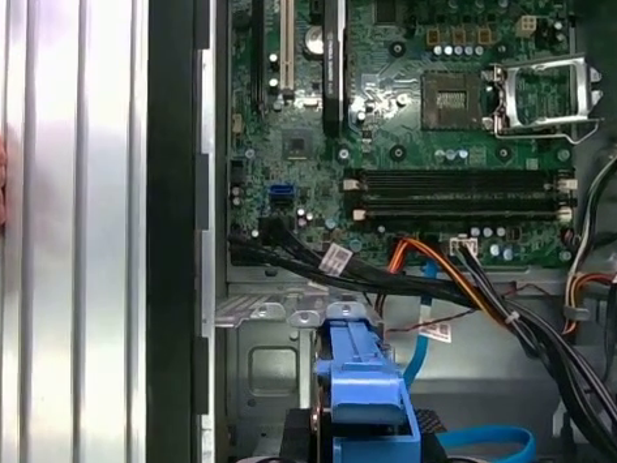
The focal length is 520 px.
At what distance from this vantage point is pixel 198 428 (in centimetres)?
21.6

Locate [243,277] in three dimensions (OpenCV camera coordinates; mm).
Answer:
(-47, 33, 380)

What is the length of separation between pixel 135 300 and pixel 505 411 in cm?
28.8

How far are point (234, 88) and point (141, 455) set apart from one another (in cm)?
27.9

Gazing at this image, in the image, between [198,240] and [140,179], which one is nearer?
[198,240]

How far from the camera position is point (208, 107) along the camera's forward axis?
8.70 inches

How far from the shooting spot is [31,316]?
0.392 m

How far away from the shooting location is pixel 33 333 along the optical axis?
0.392 meters

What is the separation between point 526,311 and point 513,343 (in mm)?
75

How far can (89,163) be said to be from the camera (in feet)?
1.296

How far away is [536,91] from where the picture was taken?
0.367m

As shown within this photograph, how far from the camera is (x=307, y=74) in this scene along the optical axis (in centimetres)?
37.0

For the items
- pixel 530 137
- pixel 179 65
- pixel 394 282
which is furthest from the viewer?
pixel 530 137

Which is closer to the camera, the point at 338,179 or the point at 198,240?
the point at 198,240

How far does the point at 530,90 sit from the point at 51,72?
35.8 centimetres

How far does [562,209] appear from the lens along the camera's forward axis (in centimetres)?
34.9

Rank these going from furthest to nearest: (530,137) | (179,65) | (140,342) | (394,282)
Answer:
(140,342)
(530,137)
(394,282)
(179,65)

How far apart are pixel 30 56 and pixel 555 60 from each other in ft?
1.278

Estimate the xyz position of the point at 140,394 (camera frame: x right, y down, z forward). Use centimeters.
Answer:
(-12.5, 12.1, 38.7)

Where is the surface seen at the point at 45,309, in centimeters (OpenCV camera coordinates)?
(-19.8, 5.9, 39.2)

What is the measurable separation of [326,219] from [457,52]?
0.495 ft

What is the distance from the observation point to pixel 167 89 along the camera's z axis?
0.215 meters
